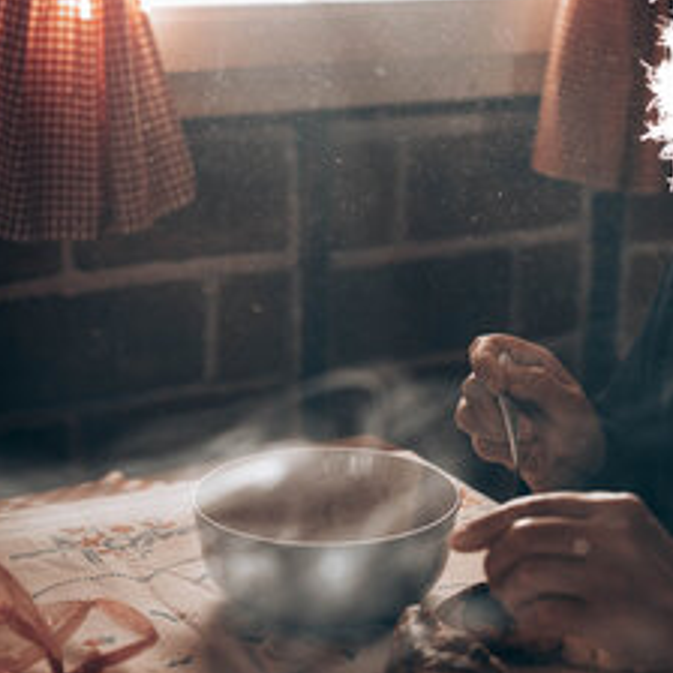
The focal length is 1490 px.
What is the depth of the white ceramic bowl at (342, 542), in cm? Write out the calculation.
Edges: (193, 512), (459, 512)
Actual span ≈ 21.9 cm
Span in pixels = 459 − 193 = 266 px
Distance from the camera = focal length × actual span ÷ span in pixels = 1490 × 21.9 ÷ 266 = 122.7 cm
